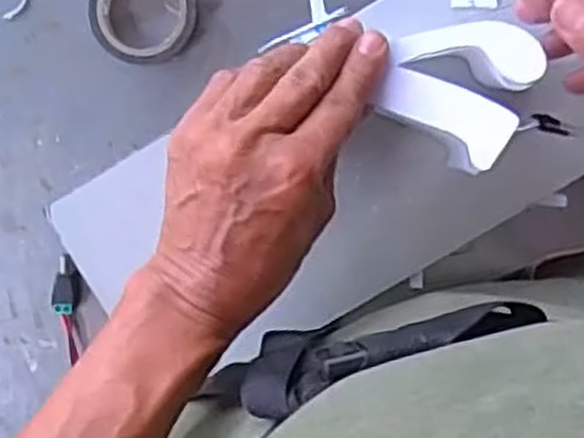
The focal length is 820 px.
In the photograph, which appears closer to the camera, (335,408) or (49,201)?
(335,408)

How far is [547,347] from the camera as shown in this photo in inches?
11.63

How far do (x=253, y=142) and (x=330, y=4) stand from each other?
0.14 metres

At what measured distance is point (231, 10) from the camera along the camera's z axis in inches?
17.58

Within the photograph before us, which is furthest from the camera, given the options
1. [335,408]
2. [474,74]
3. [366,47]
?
[474,74]

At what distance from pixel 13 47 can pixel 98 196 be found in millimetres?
97

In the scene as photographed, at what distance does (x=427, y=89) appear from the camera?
402mm

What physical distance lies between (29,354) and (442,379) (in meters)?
0.28

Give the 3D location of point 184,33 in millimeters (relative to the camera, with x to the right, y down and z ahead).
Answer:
(-58, -100, 434)

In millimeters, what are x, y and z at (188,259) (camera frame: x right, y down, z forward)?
(-47, 19, 375)

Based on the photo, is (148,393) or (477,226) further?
(477,226)

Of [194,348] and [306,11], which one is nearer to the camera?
[194,348]

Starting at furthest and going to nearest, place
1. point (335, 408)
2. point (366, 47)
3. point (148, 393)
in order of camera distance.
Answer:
1. point (366, 47)
2. point (148, 393)
3. point (335, 408)

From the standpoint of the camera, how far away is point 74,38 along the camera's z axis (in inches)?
17.59

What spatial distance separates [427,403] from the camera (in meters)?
0.28

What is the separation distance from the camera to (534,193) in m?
0.46

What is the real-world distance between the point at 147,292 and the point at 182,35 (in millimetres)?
144

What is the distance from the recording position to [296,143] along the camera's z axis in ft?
1.16

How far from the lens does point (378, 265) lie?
1.555 feet

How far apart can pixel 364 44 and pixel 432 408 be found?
0.19 metres

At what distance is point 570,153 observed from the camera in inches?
17.82

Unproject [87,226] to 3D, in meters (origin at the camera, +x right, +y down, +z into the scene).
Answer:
(-0.116, 0.005, 0.458)

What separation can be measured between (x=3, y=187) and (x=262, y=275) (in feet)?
0.58
